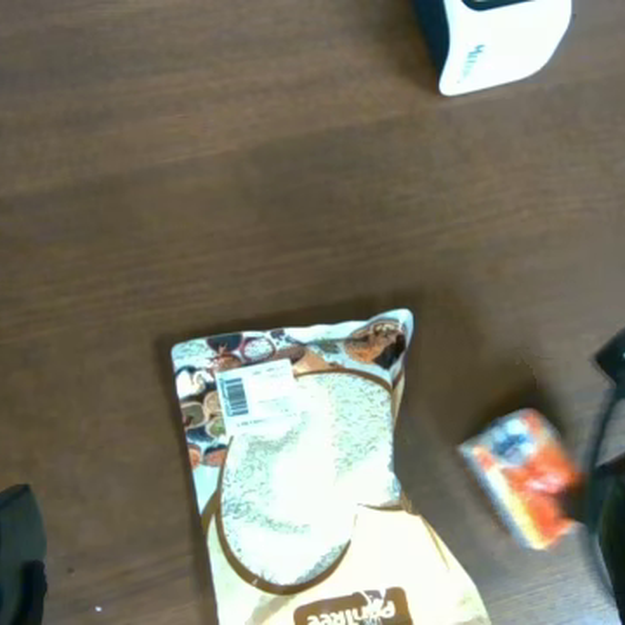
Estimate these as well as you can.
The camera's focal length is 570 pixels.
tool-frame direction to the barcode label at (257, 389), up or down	Down.
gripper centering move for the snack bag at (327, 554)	0.0 cm to the right and 20.9 cm down.
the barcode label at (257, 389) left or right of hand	Left.
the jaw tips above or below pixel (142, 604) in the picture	Above.
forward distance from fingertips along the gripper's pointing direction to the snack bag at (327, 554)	17.1 cm.
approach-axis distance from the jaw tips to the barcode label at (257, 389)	22.9 cm.
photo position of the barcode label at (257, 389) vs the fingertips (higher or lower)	Higher.
